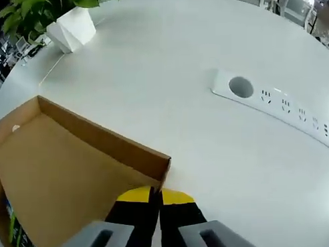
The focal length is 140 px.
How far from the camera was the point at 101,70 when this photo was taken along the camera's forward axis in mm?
251

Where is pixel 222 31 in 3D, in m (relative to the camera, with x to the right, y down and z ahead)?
(0.143, -0.219, 0.262)

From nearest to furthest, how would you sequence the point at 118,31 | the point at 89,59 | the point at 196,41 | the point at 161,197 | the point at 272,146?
the point at 161,197 < the point at 272,146 < the point at 196,41 < the point at 89,59 < the point at 118,31

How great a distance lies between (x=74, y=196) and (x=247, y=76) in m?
0.304

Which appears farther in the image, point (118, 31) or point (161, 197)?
point (118, 31)

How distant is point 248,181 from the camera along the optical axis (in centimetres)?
13.7

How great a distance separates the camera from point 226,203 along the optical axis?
0.131 metres

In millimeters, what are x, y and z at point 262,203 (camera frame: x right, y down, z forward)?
(121, 96, 120)

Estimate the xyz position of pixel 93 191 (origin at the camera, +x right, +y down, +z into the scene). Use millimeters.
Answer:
(-79, 77, 130)

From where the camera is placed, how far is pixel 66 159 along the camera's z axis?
0.150 m

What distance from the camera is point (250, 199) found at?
4.98 inches

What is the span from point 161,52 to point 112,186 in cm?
23.8

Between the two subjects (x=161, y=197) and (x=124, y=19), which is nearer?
(x=161, y=197)

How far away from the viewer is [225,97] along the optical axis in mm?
187

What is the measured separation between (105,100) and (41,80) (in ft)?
1.061

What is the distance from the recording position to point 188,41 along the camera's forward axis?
25.3 cm

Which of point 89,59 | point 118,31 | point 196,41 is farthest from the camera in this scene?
point 118,31

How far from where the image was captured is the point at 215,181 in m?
0.144

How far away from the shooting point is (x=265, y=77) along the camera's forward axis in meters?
0.193

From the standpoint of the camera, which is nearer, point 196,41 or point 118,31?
point 196,41

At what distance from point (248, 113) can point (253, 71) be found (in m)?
0.090

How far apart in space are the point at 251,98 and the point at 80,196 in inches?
10.34

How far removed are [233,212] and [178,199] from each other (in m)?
0.096
